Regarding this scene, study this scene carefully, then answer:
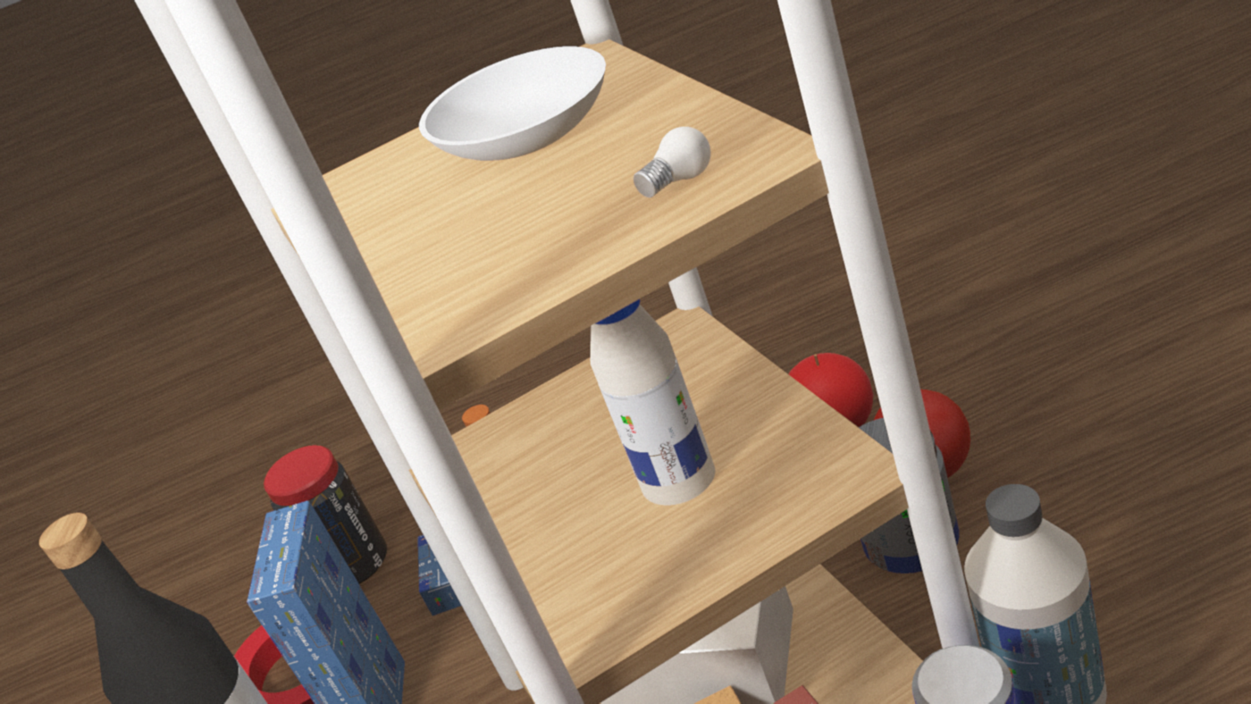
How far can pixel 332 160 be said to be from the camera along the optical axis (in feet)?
6.411

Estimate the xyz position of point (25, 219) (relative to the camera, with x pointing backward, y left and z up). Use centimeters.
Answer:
(-215.9, 98.3, 21.7)

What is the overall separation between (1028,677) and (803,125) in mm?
919

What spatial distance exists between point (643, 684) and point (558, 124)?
0.391 metres

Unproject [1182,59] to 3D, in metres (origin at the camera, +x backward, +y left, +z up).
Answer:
(-1.433, -0.605, 0.318)

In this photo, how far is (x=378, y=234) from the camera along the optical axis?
68.5 centimetres

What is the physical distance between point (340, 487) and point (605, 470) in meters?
0.376

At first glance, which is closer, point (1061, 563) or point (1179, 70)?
point (1061, 563)

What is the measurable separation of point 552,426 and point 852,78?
0.937 metres

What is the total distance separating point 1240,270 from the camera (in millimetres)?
1121

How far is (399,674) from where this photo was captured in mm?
1027

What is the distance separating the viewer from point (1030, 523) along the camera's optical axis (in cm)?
74.4

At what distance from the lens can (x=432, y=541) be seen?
904mm

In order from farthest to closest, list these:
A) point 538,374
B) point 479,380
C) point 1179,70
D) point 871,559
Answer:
point 1179,70 > point 538,374 > point 871,559 > point 479,380

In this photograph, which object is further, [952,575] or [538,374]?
[538,374]

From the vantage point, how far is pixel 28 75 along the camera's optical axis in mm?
2907

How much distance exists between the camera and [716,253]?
0.599 metres
